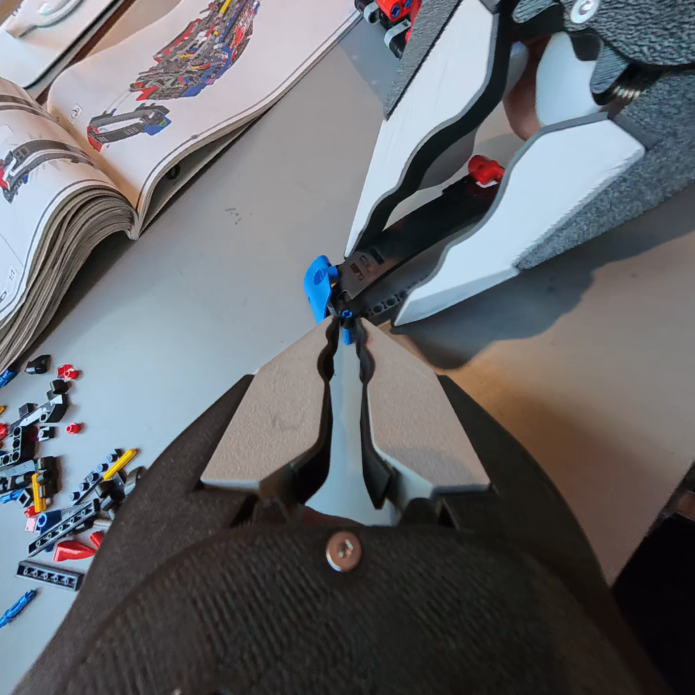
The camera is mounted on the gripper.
(1) What distance separates the spot at (186, 275) from the camera in millimeters?
Solution: 205 mm
(2) What distance separates the spot at (1, 612) from the camera in millimeters?
Solution: 173 mm
(3) What distance separates the spot at (405, 641) from the camera in millimeters?
Solution: 41 mm
(4) What distance separates the spot at (424, 142) from the camera in millimeters?
Solution: 111 mm
